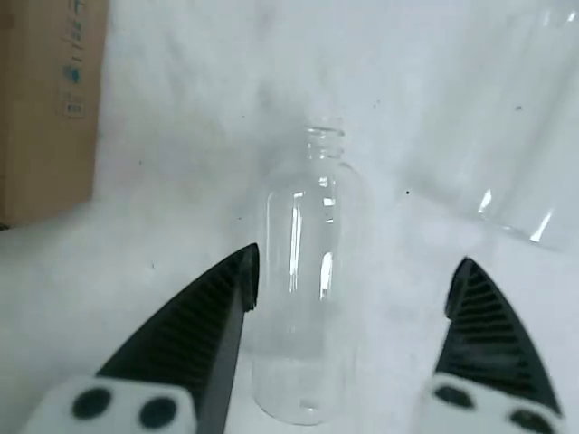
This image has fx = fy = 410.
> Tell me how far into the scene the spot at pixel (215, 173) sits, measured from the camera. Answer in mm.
Estimated at 166 mm.
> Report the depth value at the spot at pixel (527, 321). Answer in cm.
Around 18.4 cm.
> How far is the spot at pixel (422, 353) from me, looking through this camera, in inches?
It's roughly 7.3 in from the lens.
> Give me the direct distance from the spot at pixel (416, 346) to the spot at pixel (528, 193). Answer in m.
About 0.082 m, straight-line.
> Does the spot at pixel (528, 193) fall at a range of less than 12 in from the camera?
Yes
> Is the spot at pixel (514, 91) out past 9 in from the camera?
No
